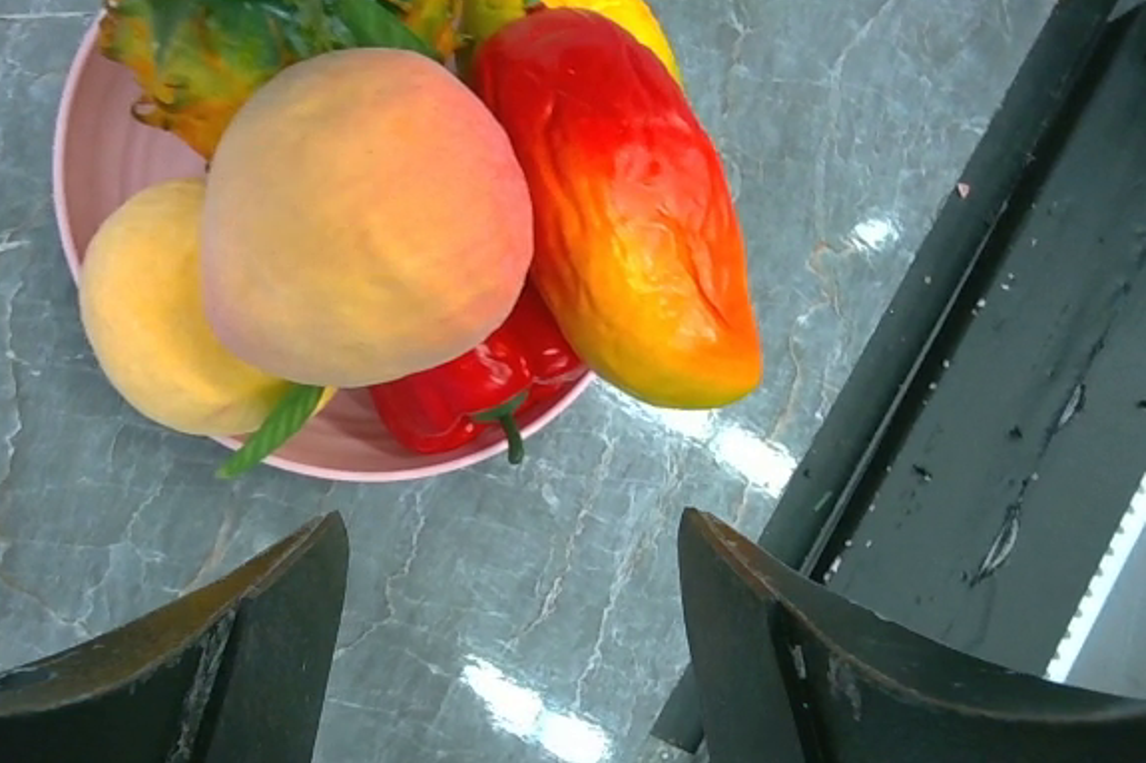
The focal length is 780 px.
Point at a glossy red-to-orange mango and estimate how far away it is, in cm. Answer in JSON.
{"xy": [638, 271], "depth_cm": 19.0}
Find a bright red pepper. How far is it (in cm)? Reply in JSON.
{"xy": [435, 411], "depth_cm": 22.7}
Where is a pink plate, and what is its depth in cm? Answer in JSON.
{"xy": [106, 158], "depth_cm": 25.7}
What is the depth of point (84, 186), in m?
0.250
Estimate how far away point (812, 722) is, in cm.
8.4
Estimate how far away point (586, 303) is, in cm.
19.6
